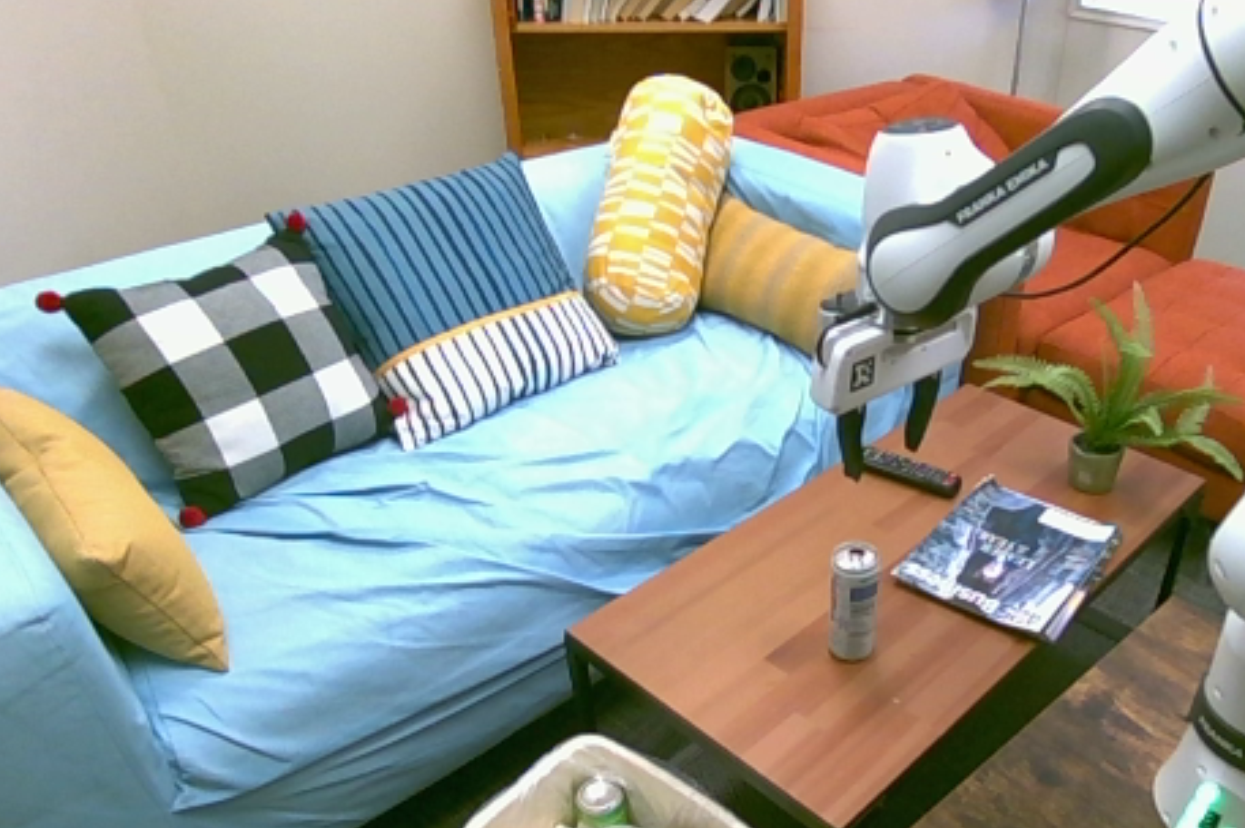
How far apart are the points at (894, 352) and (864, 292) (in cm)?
7.0
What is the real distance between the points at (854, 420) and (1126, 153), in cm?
39.6
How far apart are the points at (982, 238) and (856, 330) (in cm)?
21.0
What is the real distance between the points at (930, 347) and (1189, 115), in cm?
38.7
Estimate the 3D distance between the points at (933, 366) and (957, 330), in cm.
4.3
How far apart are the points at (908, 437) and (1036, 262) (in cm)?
28.5
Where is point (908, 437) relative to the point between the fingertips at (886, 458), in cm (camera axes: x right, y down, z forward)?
2.5, -2.4, 2.1
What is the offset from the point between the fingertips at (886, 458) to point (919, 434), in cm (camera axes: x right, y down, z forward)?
3.5, -2.6, 0.7
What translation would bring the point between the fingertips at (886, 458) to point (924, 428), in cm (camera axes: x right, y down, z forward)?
4.0, -3.2, 0.4
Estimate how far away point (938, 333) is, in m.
1.067
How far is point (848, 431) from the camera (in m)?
1.069
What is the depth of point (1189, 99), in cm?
70.6
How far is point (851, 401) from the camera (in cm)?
101.8
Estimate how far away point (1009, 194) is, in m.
0.776
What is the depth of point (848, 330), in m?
0.991
